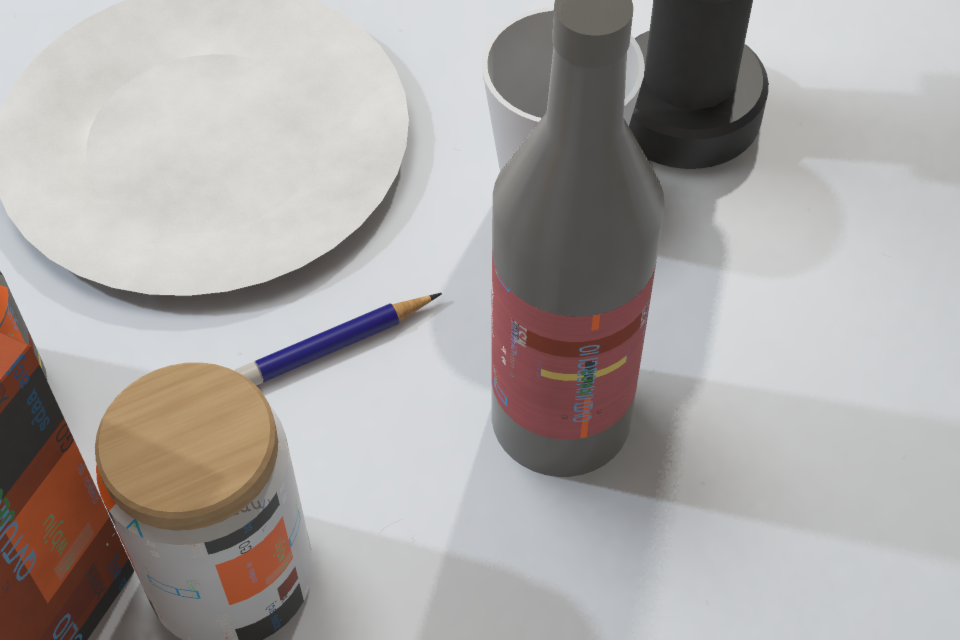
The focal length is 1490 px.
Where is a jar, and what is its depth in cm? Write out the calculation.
Pixel: (205, 502)
Opposite edges: (114, 525), (296, 484)
Apparent span = √((296 − 114)² + (525 − 484)²) = 187 px
Physical span ≈ 8.1 cm
Distance = focal length × physical span / apparent span = 1490 × 8.1 / 187 = 64.5 cm
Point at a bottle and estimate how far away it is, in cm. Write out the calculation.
Pixel: (574, 257)
Opposite edges: (492, 237), (659, 238)
Apparent span = √((659 − 492)² + (238 − 237)²) = 167 px
Physical span ≈ 7.3 cm
Distance = focal length × physical span / apparent span = 1490 × 7.3 / 167 = 65.1 cm
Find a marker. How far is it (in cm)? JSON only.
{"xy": [331, 340], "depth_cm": 82.4}
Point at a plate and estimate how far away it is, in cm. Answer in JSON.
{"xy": [200, 142], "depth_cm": 91.6}
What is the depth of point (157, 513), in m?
0.620
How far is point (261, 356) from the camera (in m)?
0.832
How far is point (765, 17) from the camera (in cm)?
98.0
